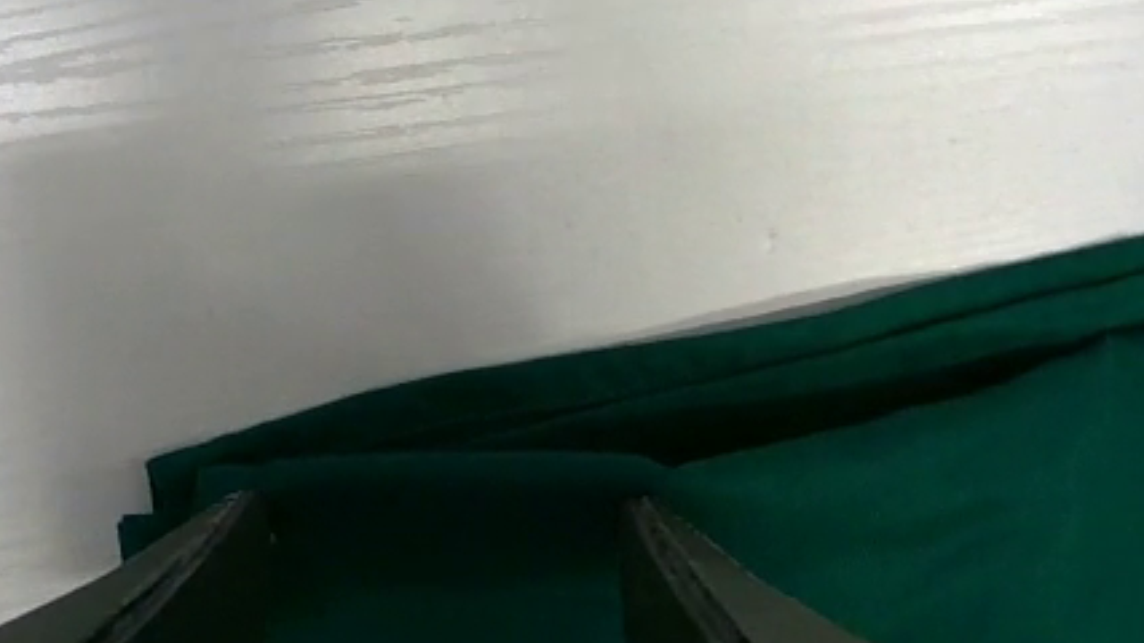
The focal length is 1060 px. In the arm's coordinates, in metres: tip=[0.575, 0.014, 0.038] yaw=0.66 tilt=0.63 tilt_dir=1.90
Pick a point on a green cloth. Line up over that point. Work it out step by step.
Green cloth: pixel (1054, 475)
Going straight down, the gripper lands at: (435, 498)
Gap right in the picture ≈ 0.108 m
Gap up in the picture ≈ -0.005 m, after correcting for the viewing angle (in raw pixels, the point is above the landing spot)
Picture right, in the arm's axes = (cos(yaw), sin(yaw)) = (cos(0.66), sin(0.66)) = (0.790, 0.613)
Picture up, in the arm's axes = (-sin(yaw), cos(yaw)) = (-0.613, 0.790)
Move = gap right × picture right + gap up × picture up = 0.108 × (0.790, 0.613) + (-0.005) × (-0.613, 0.790) = (0.088, 0.062) m
New position = tip + move = (0.575, 0.014) + (0.088, 0.062) = (0.663, 0.076) m
Length of the move = √(0.088² + 0.062²) = 0.108 m
Already lined up (within 0.02 m)? 0.108 ≥ 0.02, so no
